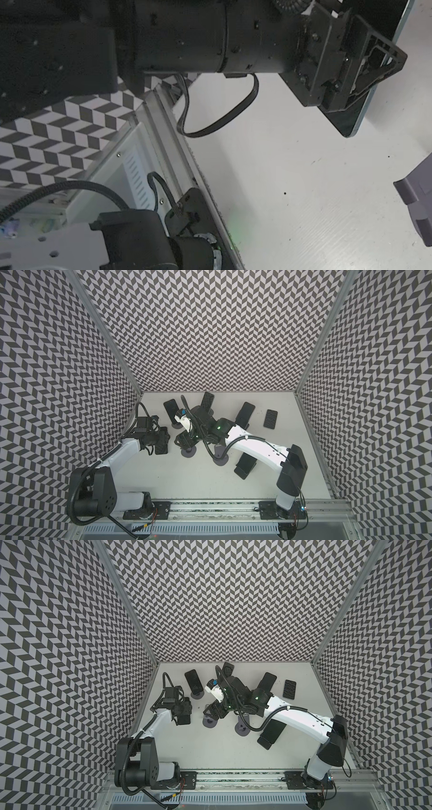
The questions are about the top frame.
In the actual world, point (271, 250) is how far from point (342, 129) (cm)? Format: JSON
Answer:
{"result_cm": 17.6}
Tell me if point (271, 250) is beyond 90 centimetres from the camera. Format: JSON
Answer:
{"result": false}
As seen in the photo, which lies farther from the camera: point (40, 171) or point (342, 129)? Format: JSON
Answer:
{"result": "point (40, 171)"}
